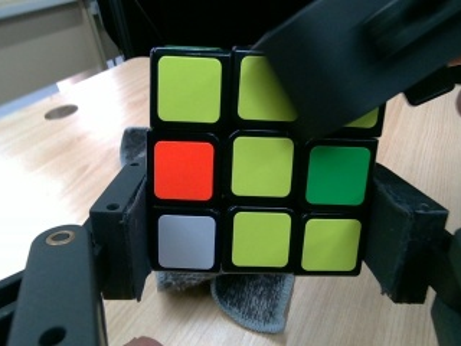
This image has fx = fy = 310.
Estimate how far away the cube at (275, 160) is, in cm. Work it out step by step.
Actual size ≈ 5.9 cm
Endpoints: (147, 157), (374, 164)
Size in the image = √((374 - 147)² + (164 - 157)²) = 227 px
Depth = focal length × actual size / size in the image = 310 × 5.9 / 227 = 8.1 cm
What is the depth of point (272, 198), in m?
0.083
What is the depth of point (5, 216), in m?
0.281
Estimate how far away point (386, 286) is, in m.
0.076
